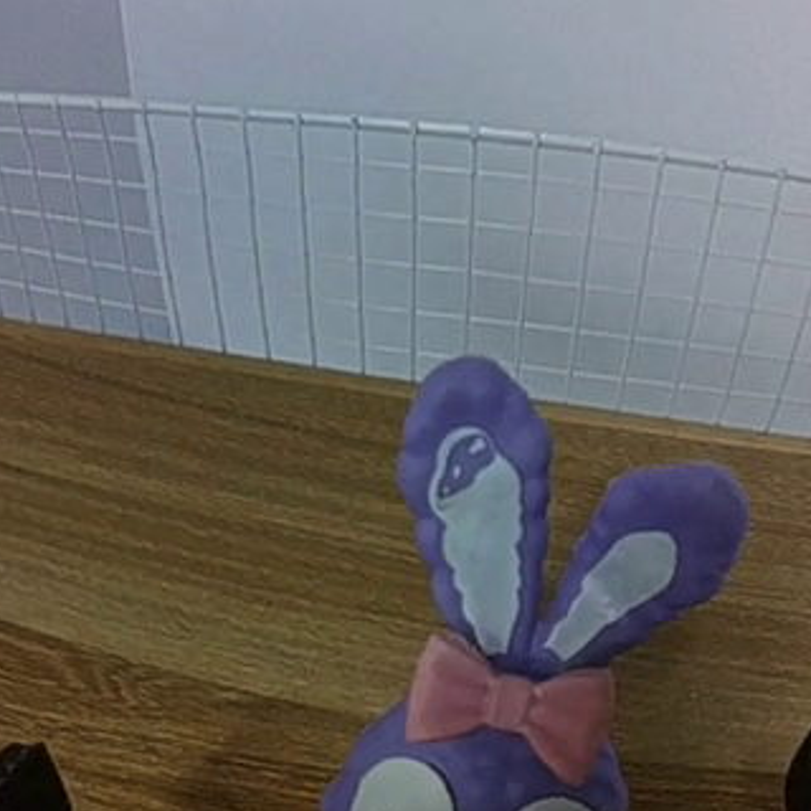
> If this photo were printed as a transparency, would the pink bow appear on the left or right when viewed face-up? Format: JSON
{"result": "right"}
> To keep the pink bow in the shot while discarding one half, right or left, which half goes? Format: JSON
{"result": "left"}
